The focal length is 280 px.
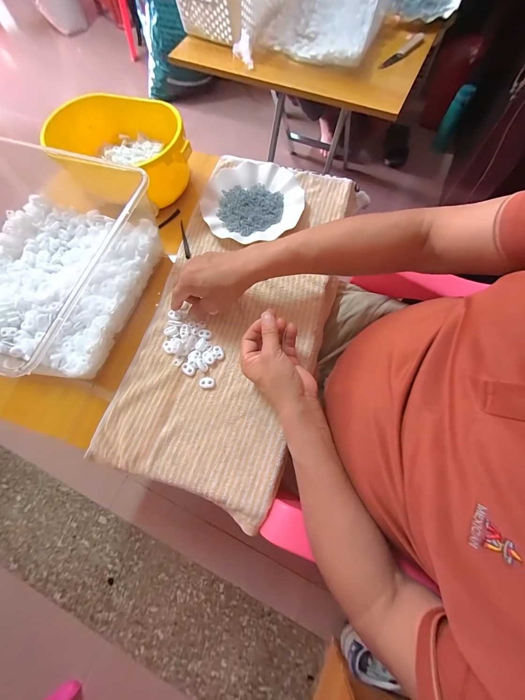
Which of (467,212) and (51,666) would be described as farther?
(51,666)

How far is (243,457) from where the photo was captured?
377 millimetres

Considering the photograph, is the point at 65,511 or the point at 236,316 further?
the point at 65,511

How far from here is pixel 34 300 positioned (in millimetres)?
401

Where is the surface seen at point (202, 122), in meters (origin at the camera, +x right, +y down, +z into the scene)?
(-0.298, -1.127, 1.364)

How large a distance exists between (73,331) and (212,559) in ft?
2.468

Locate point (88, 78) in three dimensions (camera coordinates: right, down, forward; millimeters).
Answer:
(-1050, -1638, 1661)

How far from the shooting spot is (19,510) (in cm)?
83.9

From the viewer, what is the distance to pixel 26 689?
32.63 inches

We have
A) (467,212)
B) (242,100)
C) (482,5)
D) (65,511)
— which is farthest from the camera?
(242,100)

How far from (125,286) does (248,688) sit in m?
0.974

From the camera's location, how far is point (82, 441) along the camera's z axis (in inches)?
15.72

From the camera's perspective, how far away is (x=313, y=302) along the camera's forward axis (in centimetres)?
45.5

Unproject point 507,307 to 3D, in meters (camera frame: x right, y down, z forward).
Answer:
(0.210, -0.037, 0.236)

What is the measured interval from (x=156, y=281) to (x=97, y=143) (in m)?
0.290

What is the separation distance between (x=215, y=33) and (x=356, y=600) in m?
1.149

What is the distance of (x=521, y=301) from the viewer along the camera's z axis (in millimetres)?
225

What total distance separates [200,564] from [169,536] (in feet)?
0.396

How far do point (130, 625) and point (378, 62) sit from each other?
61.42 inches

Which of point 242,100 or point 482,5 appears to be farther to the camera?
point 242,100

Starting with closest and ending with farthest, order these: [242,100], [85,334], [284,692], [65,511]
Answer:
[85,334] → [284,692] → [65,511] → [242,100]

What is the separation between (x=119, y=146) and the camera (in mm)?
533

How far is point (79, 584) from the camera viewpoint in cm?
76.6
